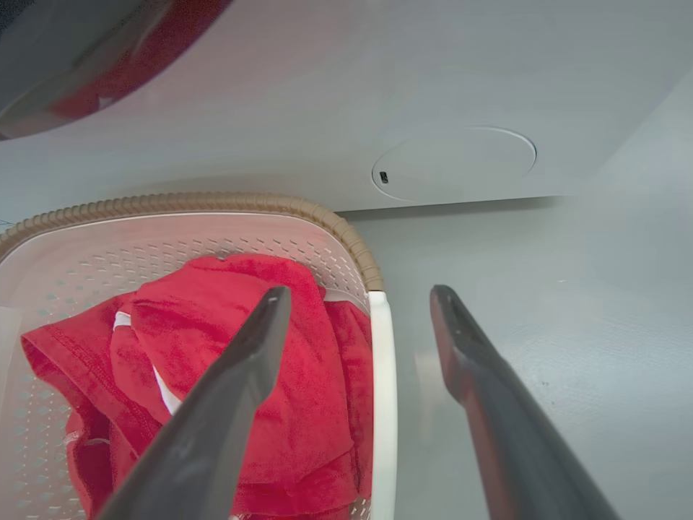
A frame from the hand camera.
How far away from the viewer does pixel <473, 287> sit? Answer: 11.6 in
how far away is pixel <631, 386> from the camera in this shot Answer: 9.4 in
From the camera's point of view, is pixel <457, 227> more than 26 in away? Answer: No
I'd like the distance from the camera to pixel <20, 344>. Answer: 9.7 in
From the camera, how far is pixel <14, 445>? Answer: 9.0 in
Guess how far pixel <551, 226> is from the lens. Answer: 11.5 in
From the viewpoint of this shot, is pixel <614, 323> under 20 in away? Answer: Yes
